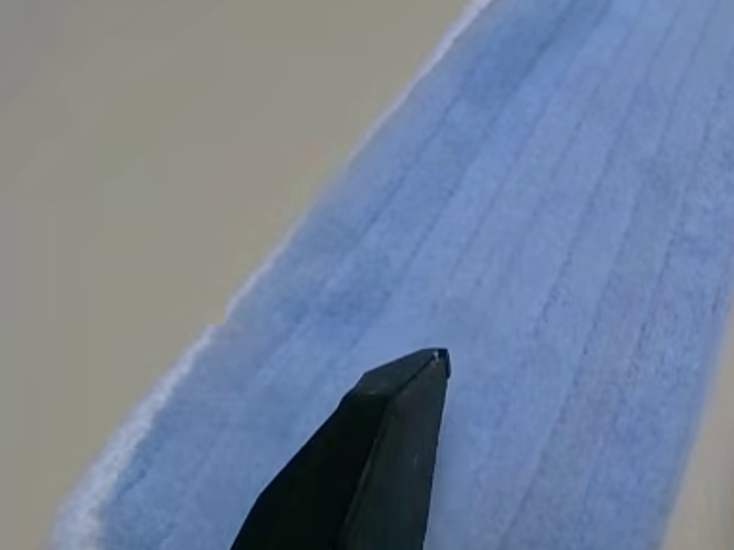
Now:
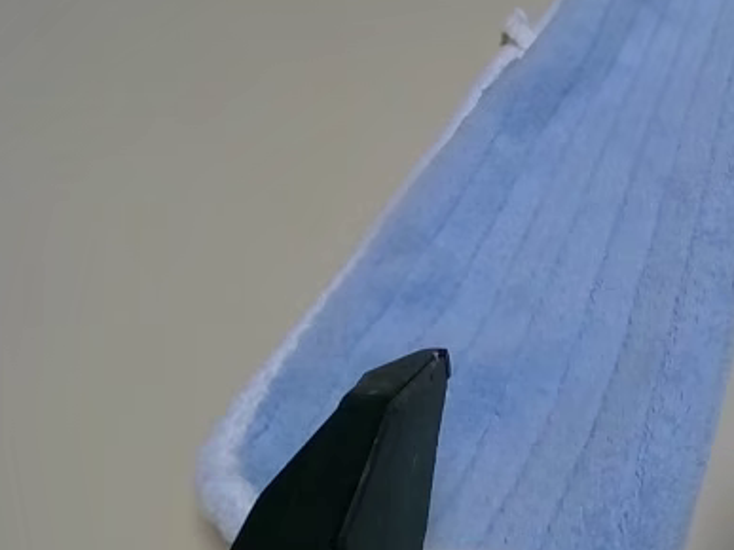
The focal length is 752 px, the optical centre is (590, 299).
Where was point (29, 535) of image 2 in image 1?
out of view
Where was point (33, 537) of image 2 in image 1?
out of view
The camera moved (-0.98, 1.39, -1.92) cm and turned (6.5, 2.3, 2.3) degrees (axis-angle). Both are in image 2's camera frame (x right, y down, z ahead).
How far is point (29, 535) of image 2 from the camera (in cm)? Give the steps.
In image 1: out of view, so can't triangulate
Depth by eye ≈ 17.2 cm
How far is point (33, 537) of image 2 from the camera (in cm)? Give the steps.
In image 1: out of view, so can't triangulate
Depth by eye ≈ 17.2 cm
